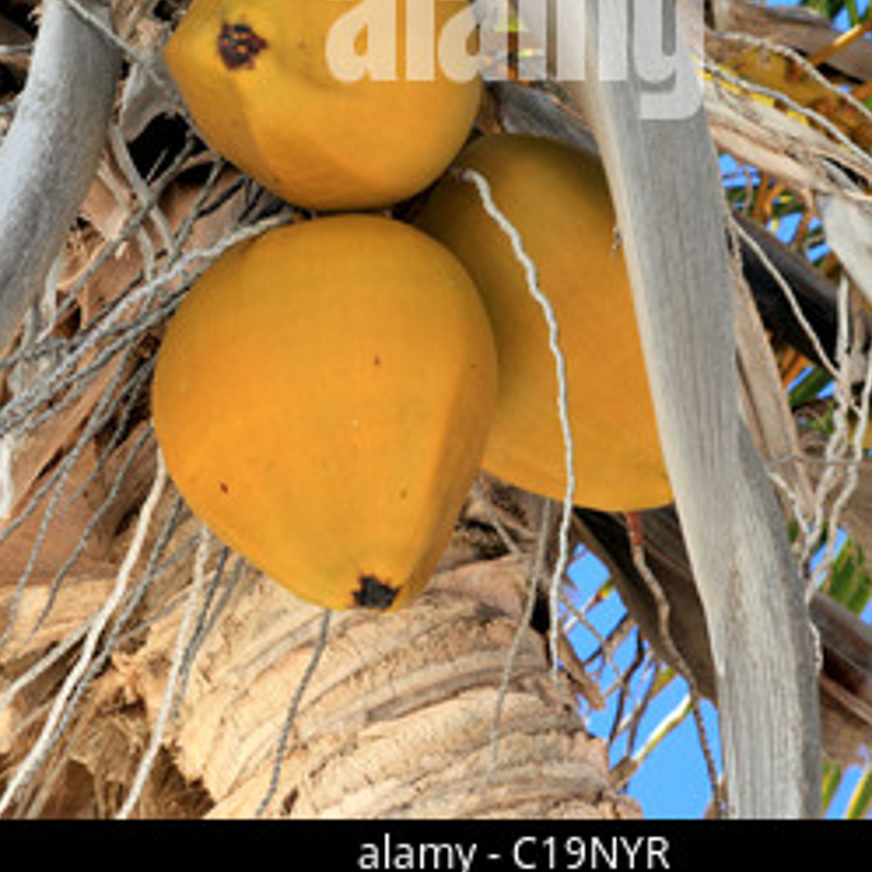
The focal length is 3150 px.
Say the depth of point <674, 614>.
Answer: The camera is 2.35 m from point <674, 614>.
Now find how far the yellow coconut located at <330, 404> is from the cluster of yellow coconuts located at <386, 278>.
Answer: It's about 0.08 m.
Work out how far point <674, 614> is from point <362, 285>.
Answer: Estimated: 0.67 m.
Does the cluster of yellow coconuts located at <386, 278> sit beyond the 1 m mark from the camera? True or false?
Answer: true
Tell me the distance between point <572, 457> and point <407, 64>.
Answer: Roughly 0.26 m in a straight line.
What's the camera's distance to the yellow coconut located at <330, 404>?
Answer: 1.76 m, roughly.
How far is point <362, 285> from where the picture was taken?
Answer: 1.78 m or so.
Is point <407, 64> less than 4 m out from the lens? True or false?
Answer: true
